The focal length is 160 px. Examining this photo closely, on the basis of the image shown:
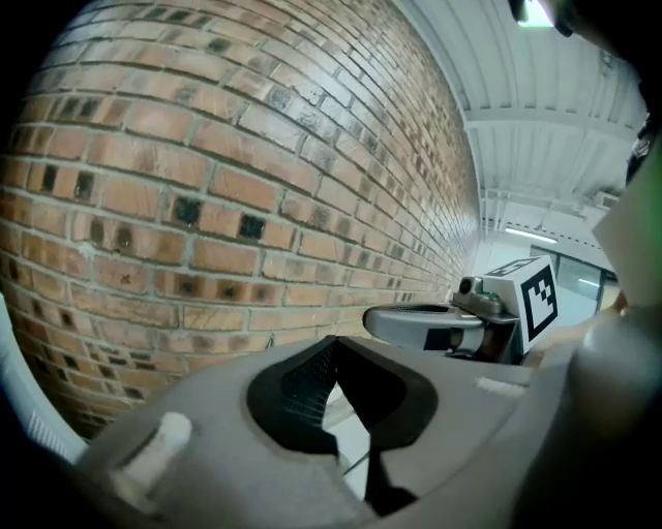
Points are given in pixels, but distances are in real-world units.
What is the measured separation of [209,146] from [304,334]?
435 mm

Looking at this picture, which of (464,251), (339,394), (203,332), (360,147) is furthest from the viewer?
(464,251)

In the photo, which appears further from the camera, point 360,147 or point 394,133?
point 394,133

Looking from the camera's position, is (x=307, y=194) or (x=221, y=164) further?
(x=307, y=194)

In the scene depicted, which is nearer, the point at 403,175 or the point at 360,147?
the point at 360,147

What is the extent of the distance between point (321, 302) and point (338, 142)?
0.377 metres

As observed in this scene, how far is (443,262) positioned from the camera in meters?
0.996

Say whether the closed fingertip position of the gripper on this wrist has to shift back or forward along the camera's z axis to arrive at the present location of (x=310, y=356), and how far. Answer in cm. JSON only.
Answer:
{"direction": "back", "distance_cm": 3.5}

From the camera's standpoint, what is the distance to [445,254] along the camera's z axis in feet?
3.225

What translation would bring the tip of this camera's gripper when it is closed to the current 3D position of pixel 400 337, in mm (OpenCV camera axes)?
(49, 10, 7)

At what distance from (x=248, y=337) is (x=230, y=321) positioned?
0.057 metres

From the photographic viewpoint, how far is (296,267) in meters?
0.317

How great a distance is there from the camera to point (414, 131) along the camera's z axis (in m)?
0.438

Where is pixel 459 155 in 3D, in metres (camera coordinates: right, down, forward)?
(0.948, -0.793, 0.833)

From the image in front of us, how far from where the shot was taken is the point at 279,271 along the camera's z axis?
0.296m

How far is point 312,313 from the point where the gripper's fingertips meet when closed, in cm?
28.2

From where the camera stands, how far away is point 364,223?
0.402 metres

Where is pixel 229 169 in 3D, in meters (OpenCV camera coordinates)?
(-0.161, -0.143, 0.197)

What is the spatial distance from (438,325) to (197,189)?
335 millimetres

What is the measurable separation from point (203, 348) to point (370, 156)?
580mm

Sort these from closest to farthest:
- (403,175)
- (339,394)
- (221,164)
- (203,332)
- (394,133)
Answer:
(221,164), (203,332), (394,133), (403,175), (339,394)

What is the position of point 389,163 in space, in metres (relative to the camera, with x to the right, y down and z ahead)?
(0.168, -0.289, 0.401)

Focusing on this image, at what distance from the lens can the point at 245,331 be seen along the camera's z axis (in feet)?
0.920

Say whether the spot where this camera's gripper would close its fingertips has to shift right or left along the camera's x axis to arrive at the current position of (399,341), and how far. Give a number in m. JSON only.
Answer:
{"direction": "right", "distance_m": 0.049}

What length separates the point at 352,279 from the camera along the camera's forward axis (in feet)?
1.414

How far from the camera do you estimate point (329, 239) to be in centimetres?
34.8

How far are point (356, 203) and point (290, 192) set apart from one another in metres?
0.169
